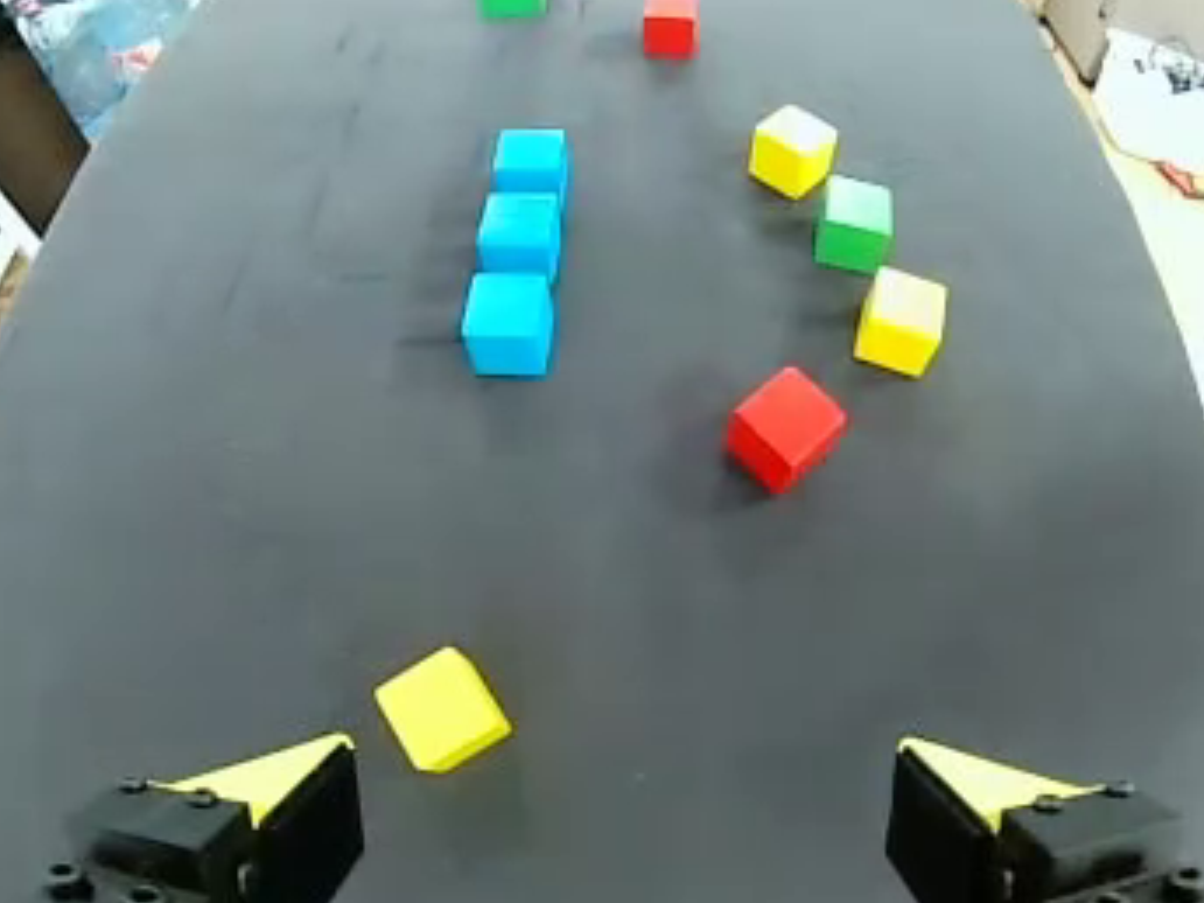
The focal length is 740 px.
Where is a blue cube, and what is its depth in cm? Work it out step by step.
Position in the image: (505, 309)
Edge pixels: (509, 274), (509, 376)
Size in pixels = 376 − 274 = 102 px
True size ≈ 4.1 cm
Distance from the camera = focal length × true size / size in pixels = 740 × 4.1 / 102 = 29.7 cm
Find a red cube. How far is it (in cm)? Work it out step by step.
Position in the image: (785, 428)
Edge pixels: (747, 465), (821, 391)
Size in pixels = √((821 − 747)² + (465 − 391)²) = 105 px
True size ≈ 3.9 cm
Distance from the camera = focal length × true size / size in pixels = 740 × 3.9 / 105 = 27.5 cm
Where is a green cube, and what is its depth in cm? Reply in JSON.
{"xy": [855, 211], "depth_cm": 29.8}
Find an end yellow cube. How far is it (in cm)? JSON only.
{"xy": [792, 148], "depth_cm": 31.4}
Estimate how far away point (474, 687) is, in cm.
22.4
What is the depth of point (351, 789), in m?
0.107
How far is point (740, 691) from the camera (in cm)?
24.9
